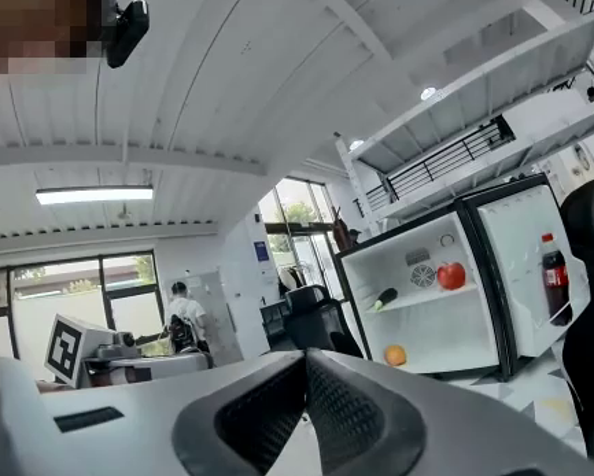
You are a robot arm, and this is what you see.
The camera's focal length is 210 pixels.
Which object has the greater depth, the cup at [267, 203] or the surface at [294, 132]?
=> not found
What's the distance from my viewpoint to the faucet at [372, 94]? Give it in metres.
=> can't see any faucet
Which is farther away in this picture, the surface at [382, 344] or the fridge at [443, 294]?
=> surface at [382, 344]
